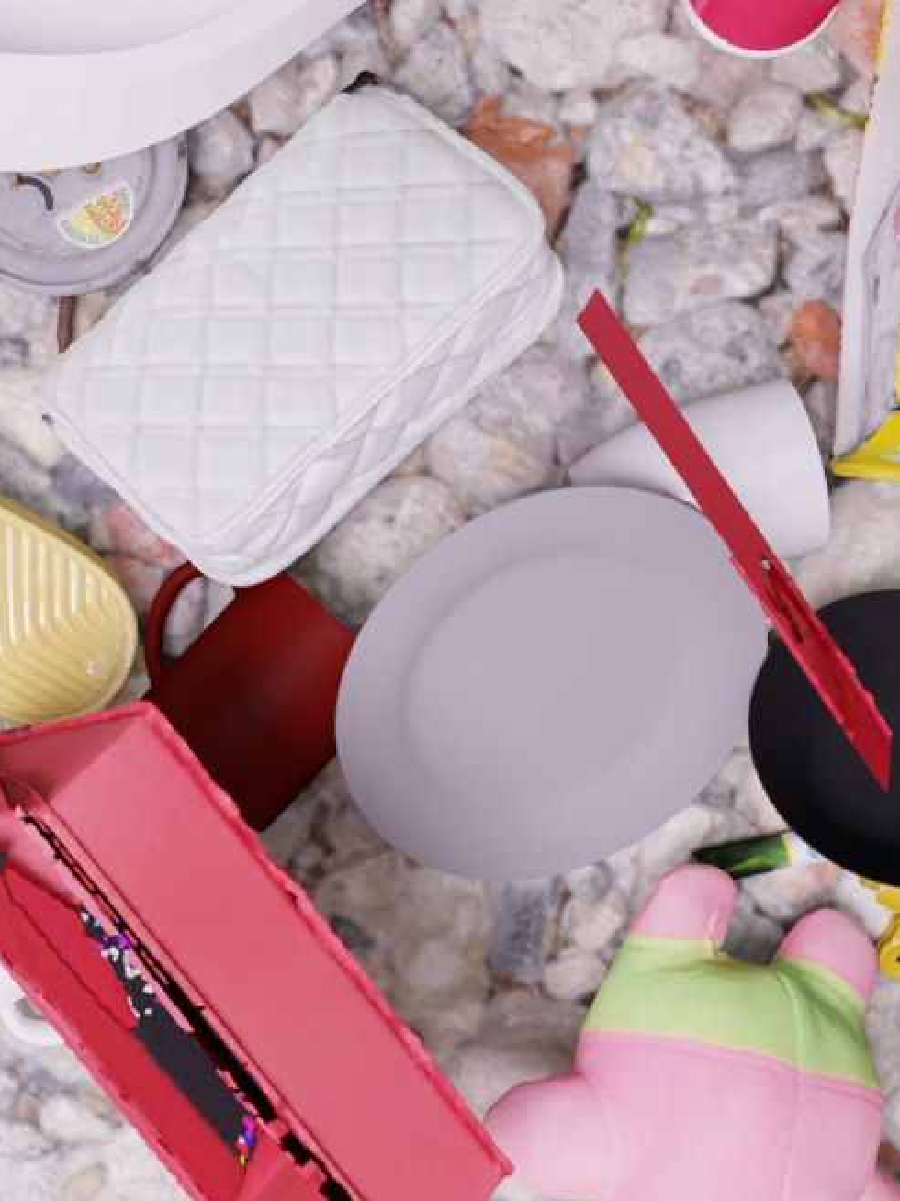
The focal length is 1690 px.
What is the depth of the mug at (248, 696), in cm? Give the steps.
Edge pixels: (260, 583), (260, 831)
Actual size: about 10.0 cm
Size in pixels = 831 - 583 = 248 px
Distance from the camera = focal length * actual size / size in pixels = 1690 * 10.0 / 248 = 68.1 cm
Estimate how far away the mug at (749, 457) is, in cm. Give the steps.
Edge pixels: (568, 472), (826, 472)
Actual size: about 10.5 cm
Size in pixels = 826 - 568 = 258 px
Distance from the camera = focal length * actual size / size in pixels = 1690 * 10.5 / 258 = 68.8 cm
